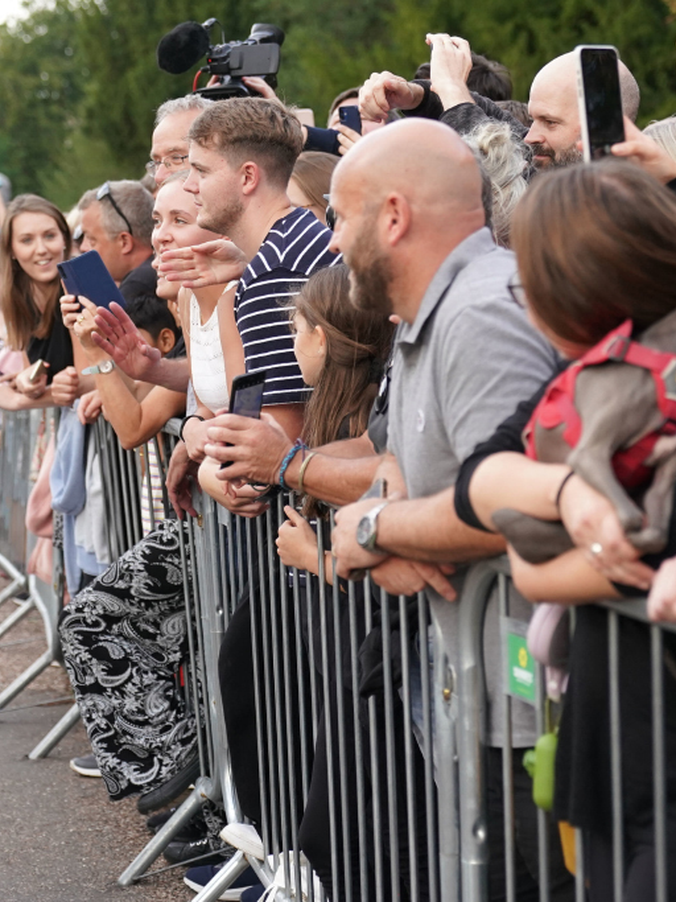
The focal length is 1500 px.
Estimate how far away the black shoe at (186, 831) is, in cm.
492.2
